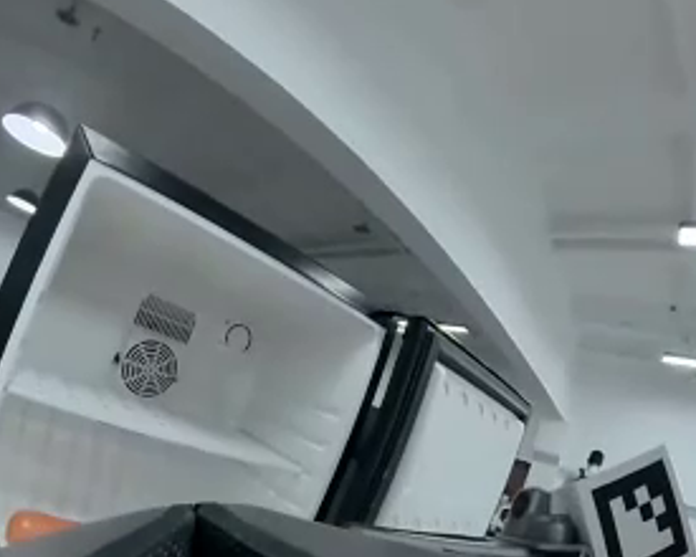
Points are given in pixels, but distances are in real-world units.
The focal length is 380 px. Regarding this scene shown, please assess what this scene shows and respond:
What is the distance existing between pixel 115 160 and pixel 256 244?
12.7cm

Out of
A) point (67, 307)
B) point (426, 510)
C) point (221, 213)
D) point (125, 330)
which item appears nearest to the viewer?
point (221, 213)

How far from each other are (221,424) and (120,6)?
1.208 meters

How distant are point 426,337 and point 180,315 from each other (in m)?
0.286

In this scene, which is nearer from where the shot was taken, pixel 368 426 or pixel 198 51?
pixel 368 426

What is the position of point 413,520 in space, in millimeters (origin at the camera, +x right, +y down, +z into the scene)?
(100, 293, 446)

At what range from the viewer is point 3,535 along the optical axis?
0.231 m

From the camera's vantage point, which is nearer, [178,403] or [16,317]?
[16,317]

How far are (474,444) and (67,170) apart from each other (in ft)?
1.892

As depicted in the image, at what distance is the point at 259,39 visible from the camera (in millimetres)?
1158

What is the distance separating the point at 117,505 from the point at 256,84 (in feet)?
4.209

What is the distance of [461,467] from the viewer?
1.680 feet

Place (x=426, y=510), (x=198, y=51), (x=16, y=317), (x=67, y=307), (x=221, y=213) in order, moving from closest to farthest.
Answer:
(x=16, y=317), (x=221, y=213), (x=67, y=307), (x=426, y=510), (x=198, y=51)

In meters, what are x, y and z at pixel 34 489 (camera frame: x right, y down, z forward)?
(-0.333, 0.243, 0.288)

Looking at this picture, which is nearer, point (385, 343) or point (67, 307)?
point (67, 307)

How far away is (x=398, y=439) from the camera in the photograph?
407 mm

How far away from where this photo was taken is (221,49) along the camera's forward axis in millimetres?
1077

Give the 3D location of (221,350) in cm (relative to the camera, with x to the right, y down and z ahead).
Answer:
(-16.0, 9.4, 47.4)

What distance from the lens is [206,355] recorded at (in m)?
0.457

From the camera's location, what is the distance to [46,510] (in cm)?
29.7

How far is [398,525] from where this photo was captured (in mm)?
425

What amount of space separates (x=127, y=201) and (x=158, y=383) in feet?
0.831

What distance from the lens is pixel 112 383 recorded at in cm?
36.3
